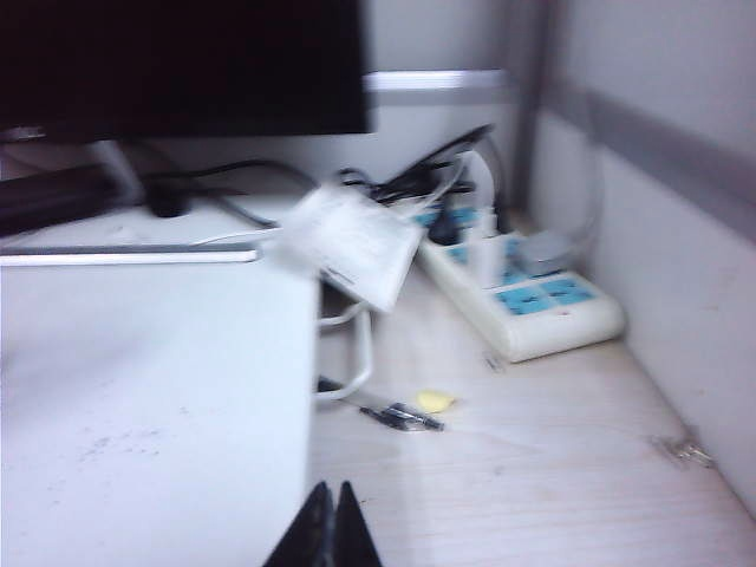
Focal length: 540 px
**how far forward along the gripper's pointing direction is the white power strip at pixel <532, 295> relative to the finger tips**
About 30.3 centimetres.

**Is the white power strip at pixel <532, 295> positioned to the left or right of the gripper in this frame?**
Right.

**my fingertips and the folded paper at pixel <351, 247>: how far apart?**
About 35.8 centimetres.

